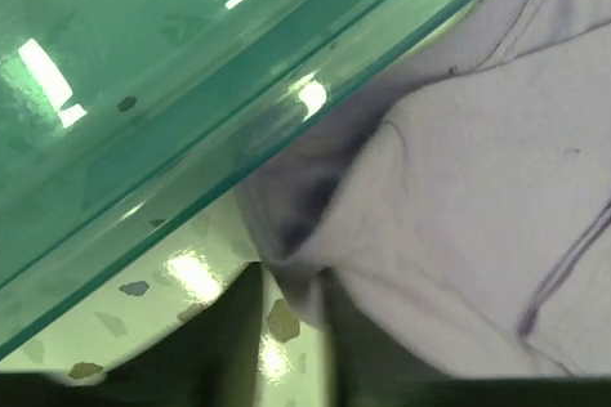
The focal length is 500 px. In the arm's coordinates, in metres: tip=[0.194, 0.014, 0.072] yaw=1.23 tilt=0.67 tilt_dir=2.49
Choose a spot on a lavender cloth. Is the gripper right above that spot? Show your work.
Lavender cloth: at (523, 220)
Spot straight below the gripper: (264, 226)
Gap right in the picture ≈ 0.121 m
Gap up in the picture ≈ -0.007 m
Picture right, in the arm's axes = (cos(yaw), sin(yaw)) = (cos(1.23), sin(1.23)) = (0.334, 0.942)
Picture up, in the arm's axes = (-sin(yaw), cos(yaw)) = (-0.942, 0.334)
Move = gap right × picture right + gap up × picture up = 0.121 × (0.334, 0.942) + (-0.007) × (-0.942, 0.334) = (0.047, 0.112) m
Target = tip + move = (0.194, 0.014) + (0.047, 0.112) = (0.241, 0.126) m
Distance to move = √(0.047² + 0.112²) = 0.121 m
Lined up (within 0.02 m)? 0.121 ≥ 0.02, so no
